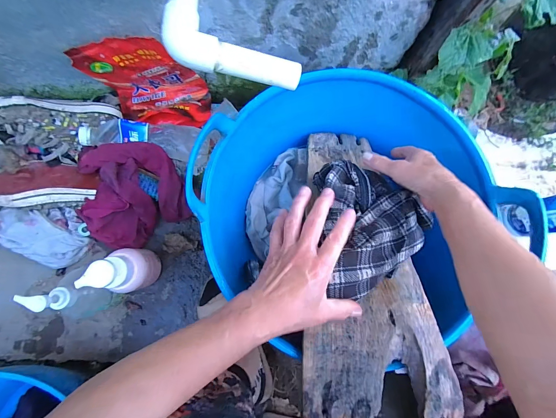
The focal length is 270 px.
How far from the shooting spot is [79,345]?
0.474 meters

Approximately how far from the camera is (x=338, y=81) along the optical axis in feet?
1.359

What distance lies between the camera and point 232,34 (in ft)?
1.383

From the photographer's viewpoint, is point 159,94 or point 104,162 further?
point 159,94

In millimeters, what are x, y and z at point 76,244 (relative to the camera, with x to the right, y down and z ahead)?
(-360, 63, 475)

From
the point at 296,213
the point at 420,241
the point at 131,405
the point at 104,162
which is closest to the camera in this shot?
the point at 131,405

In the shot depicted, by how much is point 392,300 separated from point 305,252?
0.493 ft

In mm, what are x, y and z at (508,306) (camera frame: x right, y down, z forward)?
(181, 76, 226)

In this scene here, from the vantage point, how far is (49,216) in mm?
473

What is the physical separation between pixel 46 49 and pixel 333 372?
658mm

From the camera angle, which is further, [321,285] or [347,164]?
[347,164]

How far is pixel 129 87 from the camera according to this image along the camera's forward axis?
553 millimetres

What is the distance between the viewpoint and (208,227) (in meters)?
0.348

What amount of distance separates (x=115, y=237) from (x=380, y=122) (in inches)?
19.90

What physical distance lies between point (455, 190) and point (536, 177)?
485 millimetres

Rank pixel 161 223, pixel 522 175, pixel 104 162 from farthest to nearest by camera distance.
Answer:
pixel 522 175 > pixel 161 223 > pixel 104 162

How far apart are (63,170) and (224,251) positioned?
36.8cm

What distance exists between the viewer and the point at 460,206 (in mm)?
291

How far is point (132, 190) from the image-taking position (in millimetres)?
459

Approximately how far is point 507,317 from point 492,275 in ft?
0.107

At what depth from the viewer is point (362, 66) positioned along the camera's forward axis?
1.601 feet

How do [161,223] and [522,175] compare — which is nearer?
[161,223]

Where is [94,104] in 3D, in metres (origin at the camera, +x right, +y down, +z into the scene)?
(-0.337, -0.192, 0.480)
